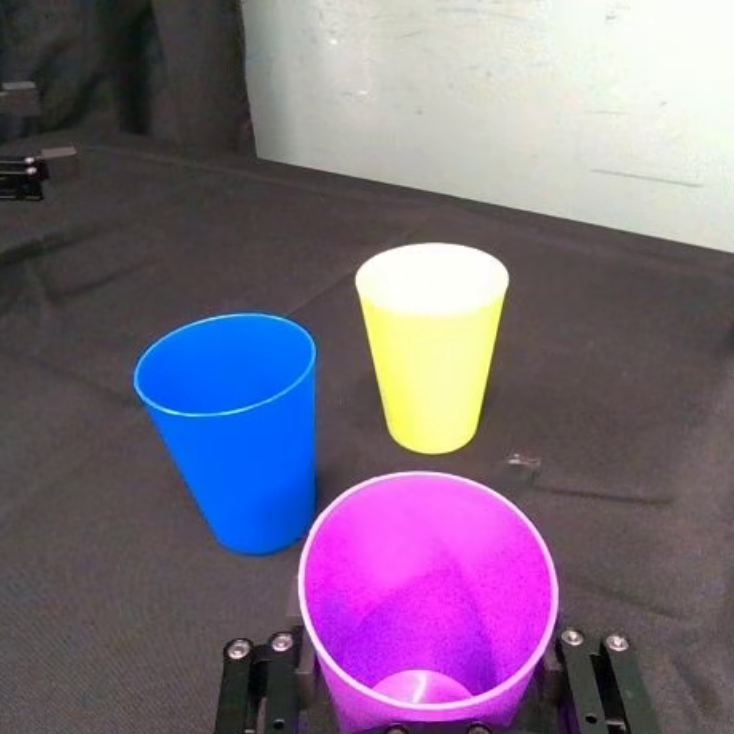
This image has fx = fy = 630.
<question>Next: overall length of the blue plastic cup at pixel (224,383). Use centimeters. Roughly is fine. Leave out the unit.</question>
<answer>9</answer>
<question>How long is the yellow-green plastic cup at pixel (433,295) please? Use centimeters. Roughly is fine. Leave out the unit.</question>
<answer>9</answer>
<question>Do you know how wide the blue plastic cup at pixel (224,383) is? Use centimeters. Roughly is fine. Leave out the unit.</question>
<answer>5</answer>
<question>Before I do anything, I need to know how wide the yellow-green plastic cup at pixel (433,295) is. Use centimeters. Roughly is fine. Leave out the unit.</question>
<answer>5</answer>
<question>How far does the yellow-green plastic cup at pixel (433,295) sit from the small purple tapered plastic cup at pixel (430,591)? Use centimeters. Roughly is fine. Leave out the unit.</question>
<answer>15</answer>
